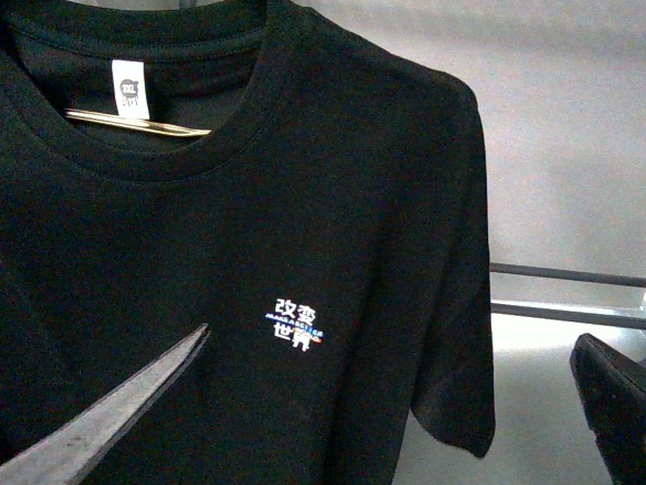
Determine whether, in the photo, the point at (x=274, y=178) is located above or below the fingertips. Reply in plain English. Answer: The point at (x=274, y=178) appears above the fingertips in the photo.
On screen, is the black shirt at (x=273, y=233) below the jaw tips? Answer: No.
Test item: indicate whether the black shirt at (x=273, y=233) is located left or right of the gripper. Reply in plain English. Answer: Left, as far as I can tell.
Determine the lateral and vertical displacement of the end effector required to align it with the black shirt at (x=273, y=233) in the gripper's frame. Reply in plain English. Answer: It's 6.0 centimeters left and 6.0 centimeters down in the gripper's frame.
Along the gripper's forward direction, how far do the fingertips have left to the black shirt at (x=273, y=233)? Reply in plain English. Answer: Still 17.7 centimeters.
